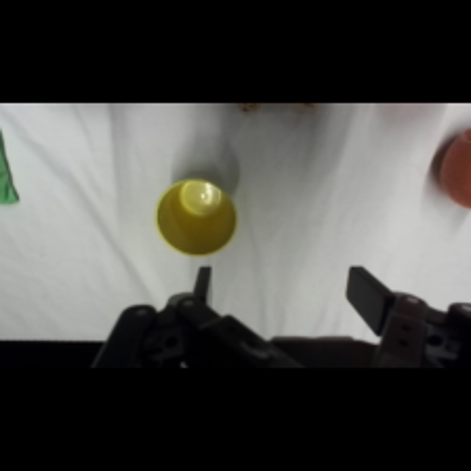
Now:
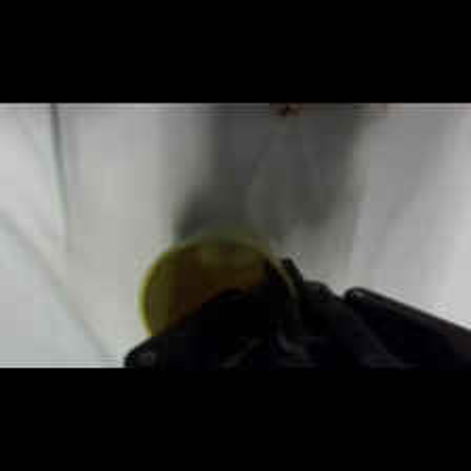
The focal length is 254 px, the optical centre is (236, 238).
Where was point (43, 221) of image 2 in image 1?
[90, 178]
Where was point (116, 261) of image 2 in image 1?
[138, 206]
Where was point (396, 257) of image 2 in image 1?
[323, 208]
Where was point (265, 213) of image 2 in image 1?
[236, 176]
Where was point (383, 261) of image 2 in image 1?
[315, 210]
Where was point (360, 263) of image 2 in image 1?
[300, 211]
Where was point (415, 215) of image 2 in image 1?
[336, 179]
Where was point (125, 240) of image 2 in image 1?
[144, 192]
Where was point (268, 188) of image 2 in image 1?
[237, 159]
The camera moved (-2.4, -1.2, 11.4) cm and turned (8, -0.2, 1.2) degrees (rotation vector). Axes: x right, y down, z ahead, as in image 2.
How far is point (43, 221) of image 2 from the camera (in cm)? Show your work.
In image 1: (90, 178)
Lens distortion: small
Corrected for the turn = (90, 178) rotated by (-8, 0.2, -1.2) degrees = (94, 218)
Disparity in x = 94 - 43 = 51 px
Pixels from centre = 94 - 236 = -142 px
Depth = (focal length * move right - pixels from centre * move ahead) / disparity = (254 * (-2.4) - (-142) * 11.4) / 51 = (-609.6 - (-1618.8)) / 51 = 1009.2 / 51 = 19.8 cm
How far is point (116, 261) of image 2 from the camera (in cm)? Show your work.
In image 1: (138, 206)
Lens distortion: small
Corrected for the turn = (138, 206) rotated by (-8, 0.2, -1.2) degrees = (139, 244)
Disparity in x = 139 - 116 = 23 px
Pixels from centre = 139 - 236 = -97 px
Depth = (focal length * move right - pixels from centre * move ahead) / disparity = (254 * (-2.4) - (-97) * 11.4) / 23 = (-609.6 - (-1105.8)) / 23 = 496.2 / 23 = 21.6 cm
